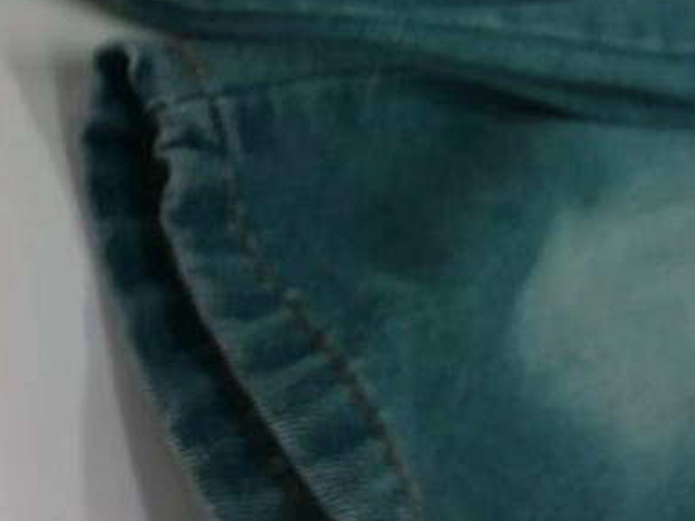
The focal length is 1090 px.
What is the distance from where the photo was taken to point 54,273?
0.608ft

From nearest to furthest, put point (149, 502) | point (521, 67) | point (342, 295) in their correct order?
point (149, 502)
point (342, 295)
point (521, 67)

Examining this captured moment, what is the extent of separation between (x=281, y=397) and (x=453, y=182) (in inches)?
2.74

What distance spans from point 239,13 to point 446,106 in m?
0.06

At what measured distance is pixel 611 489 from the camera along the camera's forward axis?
244 mm

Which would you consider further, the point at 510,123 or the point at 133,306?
the point at 510,123

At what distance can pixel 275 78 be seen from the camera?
0.712 ft

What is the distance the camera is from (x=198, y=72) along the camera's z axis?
206 millimetres

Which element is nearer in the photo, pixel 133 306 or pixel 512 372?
pixel 133 306

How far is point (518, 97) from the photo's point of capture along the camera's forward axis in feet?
0.83

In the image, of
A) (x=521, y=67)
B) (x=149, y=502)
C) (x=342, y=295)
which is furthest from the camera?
(x=521, y=67)

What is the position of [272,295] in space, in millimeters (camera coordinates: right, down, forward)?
(-14, 7, 204)

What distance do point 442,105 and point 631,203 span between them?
61 mm

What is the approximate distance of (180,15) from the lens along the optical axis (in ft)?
0.66

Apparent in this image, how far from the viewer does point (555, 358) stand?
24.6 centimetres

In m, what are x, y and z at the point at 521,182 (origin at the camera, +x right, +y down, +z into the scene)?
(0.040, -0.018, 0.249)

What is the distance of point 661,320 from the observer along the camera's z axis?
0.896 feet

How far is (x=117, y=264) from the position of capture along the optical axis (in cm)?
19.2

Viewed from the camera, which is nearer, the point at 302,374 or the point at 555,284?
the point at 302,374

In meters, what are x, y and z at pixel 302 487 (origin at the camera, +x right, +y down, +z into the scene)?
(-0.008, 0.040, 0.194)

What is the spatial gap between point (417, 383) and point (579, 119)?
8.7cm

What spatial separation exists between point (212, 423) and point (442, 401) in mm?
52
